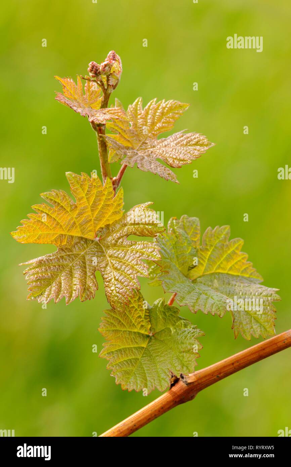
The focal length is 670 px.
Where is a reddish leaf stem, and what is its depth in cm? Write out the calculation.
Pixel: (118, 177)
Edge pixels: (113, 189), (125, 164)
Apparent size = sqrt((125 - 113)**2 + (189 - 164)**2) = 28 px
Physical size ~ 1.2 cm
Distance = focal length * physical size / apparent size = 670 * 1.2 / 28 = 28.7 cm
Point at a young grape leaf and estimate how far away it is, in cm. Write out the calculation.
Pixel: (98, 257)
Edge pixels: (28, 296), (164, 229)
Apparent size = sqrt((164 - 28)**2 + (296 - 229)**2) = 152 px
Physical size ~ 6.3 cm
Distance = focal length * physical size / apparent size = 670 * 6.3 / 152 = 27.8 cm
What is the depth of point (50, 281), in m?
0.276
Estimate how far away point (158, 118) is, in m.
0.314
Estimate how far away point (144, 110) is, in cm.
31.5
